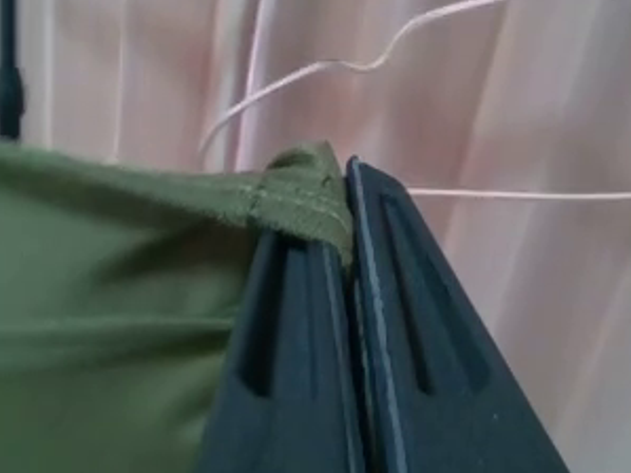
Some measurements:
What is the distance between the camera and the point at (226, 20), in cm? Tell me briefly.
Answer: The range from the camera to the point at (226, 20) is 75.4 cm.
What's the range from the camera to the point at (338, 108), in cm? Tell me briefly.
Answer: The range from the camera to the point at (338, 108) is 74.1 cm.
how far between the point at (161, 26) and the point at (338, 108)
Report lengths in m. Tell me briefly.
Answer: Going straight from the point at (161, 26) to the point at (338, 108) covers 0.235 m.
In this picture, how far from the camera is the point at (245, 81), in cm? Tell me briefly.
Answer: Along the camera's viewing axis, the point at (245, 81) is 77.0 cm out.
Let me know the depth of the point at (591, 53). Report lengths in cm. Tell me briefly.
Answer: The distance from the camera to the point at (591, 53) is 62.3 cm.
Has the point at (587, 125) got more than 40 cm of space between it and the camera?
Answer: yes
